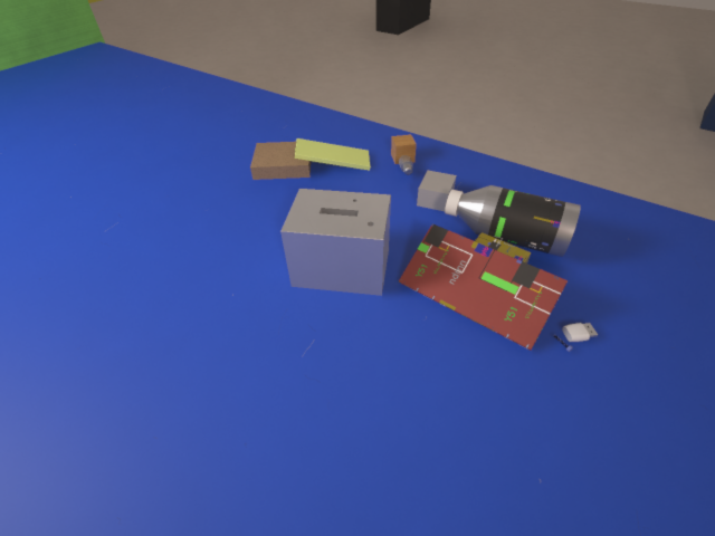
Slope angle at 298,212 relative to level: 0 degrees
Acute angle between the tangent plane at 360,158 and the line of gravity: 77 degrees
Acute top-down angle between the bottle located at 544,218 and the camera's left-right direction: 25 degrees
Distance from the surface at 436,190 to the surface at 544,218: 138 millimetres
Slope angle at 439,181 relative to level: 0 degrees
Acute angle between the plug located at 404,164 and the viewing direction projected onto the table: 5 degrees
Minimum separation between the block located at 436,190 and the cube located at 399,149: 68 millimetres
